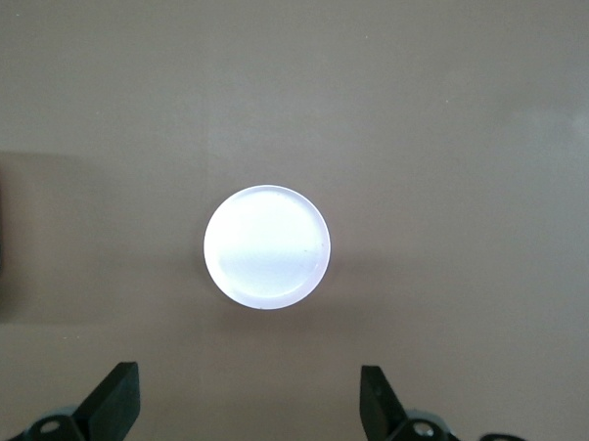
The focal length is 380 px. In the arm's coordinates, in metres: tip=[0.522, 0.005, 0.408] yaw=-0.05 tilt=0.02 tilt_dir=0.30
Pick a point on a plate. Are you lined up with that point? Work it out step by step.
Plate: pixel (266, 237)
Going straight down, the gripper lands at: (263, 246)
Error right in the picture ≈ 0.005 m
Error up in the picture ≈ 0.013 m
Picture right, in the arm's axes = (cos(yaw), sin(yaw)) = (cos(-0.05), sin(-0.05)) = (0.999, -0.050)
Picture up, in the arm's axes = (-sin(yaw), cos(yaw)) = (0.050, 0.999)
Move = error right · picture right + error up · picture up = 0.005 · (0.999, -0.050) + 0.013 · (0.050, 0.999) = (0.006, 0.013) m
Target = tip + move = (0.522, 0.005) + (0.006, 0.013) = (0.528, 0.018) m
Length of the move = √(0.006² + 0.013²) = 0.014 m
Lined up (within 0.02 m)? 0.014 < 0.02, so yes
